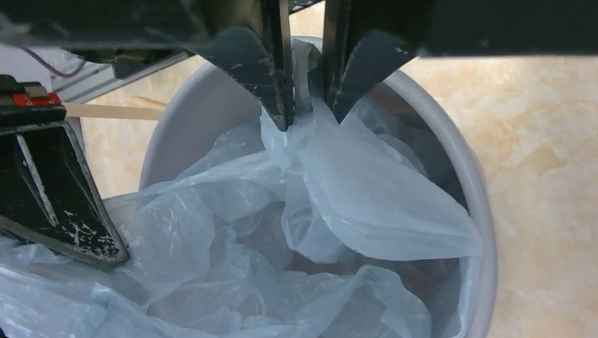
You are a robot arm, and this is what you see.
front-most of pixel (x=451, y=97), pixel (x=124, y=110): pixel (x=451, y=97)
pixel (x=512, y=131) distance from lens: 0.398 m
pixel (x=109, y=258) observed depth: 0.190 m
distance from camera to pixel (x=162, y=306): 0.193 m
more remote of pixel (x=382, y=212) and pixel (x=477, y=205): pixel (x=477, y=205)
